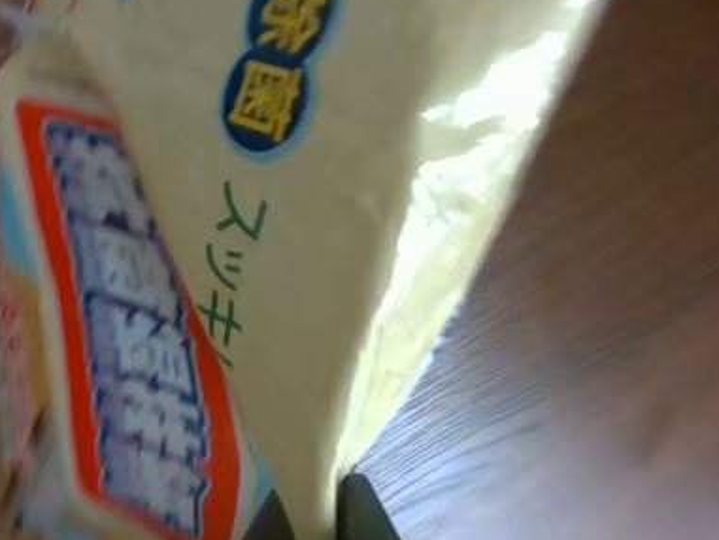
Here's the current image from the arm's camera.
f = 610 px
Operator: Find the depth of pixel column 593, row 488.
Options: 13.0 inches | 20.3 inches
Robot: 13.0 inches
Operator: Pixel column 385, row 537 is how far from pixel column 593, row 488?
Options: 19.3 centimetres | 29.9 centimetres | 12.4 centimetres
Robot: 29.9 centimetres
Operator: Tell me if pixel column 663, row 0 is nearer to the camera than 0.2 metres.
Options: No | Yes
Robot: No
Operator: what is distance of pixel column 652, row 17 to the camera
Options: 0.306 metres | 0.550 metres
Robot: 0.306 metres
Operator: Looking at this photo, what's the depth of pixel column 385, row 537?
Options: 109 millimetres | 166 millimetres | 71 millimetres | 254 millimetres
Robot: 71 millimetres
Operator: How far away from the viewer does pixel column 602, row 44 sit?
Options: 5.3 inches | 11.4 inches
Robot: 11.4 inches
